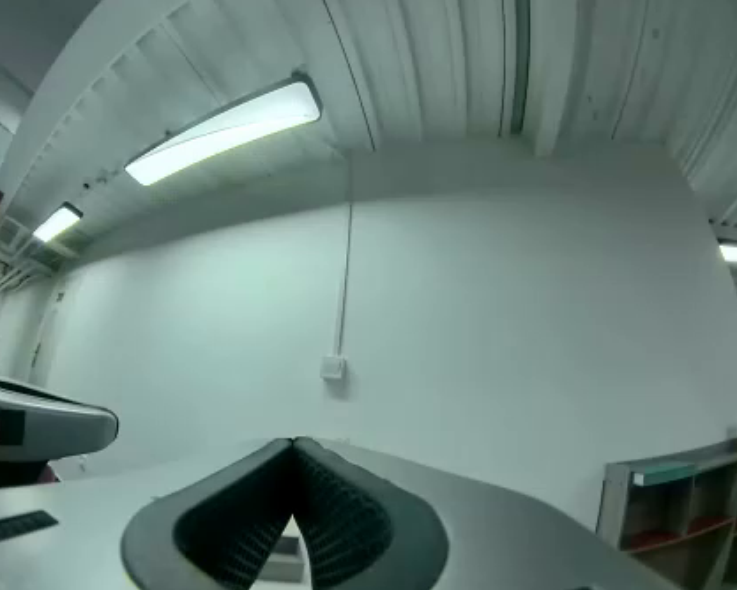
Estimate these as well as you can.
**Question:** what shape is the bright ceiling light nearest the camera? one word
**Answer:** rectangular

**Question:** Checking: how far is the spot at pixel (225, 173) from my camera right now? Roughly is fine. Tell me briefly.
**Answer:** Maybe 164 centimetres.

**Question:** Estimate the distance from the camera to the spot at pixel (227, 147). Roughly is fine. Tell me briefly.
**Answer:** 105 centimetres or so.

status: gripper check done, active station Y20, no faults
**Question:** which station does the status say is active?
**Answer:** station Y20

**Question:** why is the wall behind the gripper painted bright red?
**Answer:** it isn't red, it's white

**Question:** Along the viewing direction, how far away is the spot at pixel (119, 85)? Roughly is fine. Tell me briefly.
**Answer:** 89 centimetres or so.

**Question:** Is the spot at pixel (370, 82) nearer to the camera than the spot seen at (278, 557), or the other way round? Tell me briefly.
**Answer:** The spot seen at (278, 557).

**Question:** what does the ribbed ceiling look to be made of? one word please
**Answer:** metal

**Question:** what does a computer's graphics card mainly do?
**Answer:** renders images for the display

